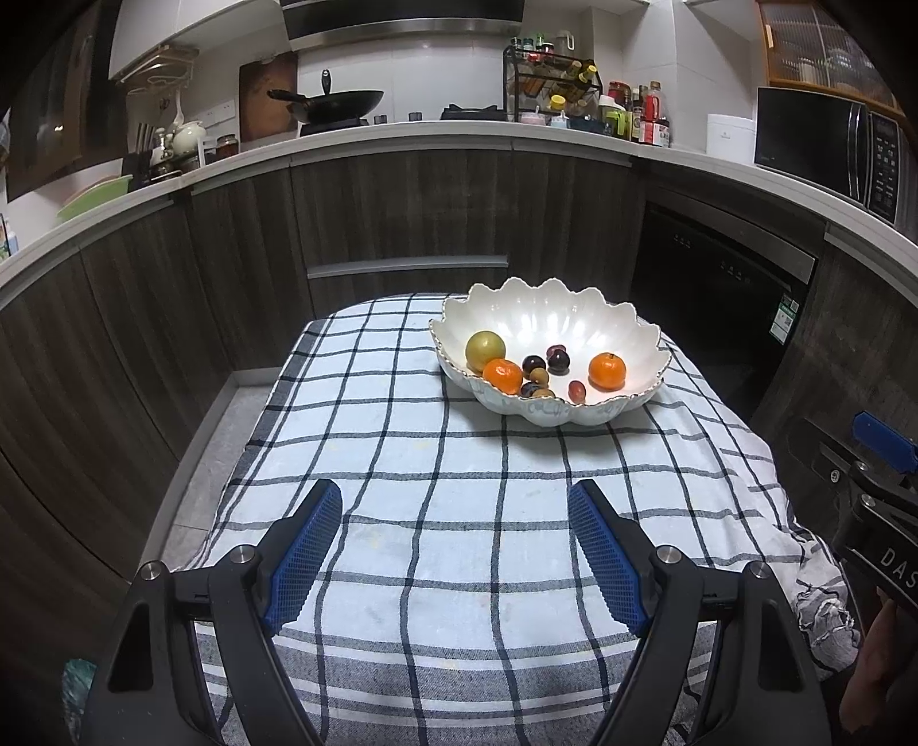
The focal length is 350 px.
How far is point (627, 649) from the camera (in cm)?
17.5
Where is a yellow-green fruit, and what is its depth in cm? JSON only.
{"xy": [482, 348], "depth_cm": 39.2}
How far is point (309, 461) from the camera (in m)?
0.318
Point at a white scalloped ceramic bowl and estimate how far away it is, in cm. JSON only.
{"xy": [531, 319], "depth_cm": 49.5}
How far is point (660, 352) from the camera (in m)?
0.358
